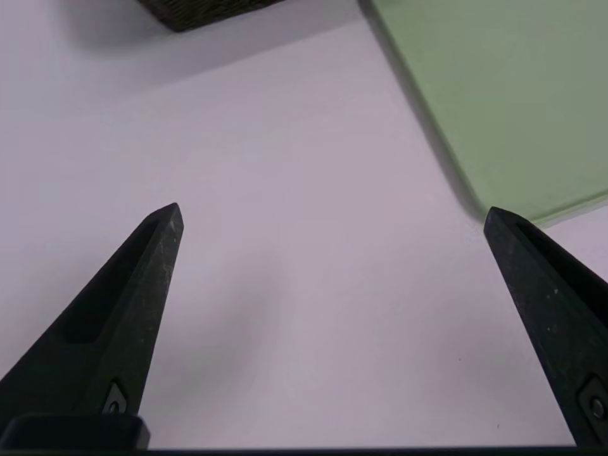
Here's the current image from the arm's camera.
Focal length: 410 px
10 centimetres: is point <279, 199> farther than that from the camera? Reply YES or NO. YES.
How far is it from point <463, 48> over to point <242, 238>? 24.1 centimetres.
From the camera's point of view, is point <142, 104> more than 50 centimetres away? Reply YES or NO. NO.
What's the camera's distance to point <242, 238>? 30.7 centimetres.
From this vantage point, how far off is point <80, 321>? 7.7 centimetres.
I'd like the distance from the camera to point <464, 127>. 31.8 centimetres.
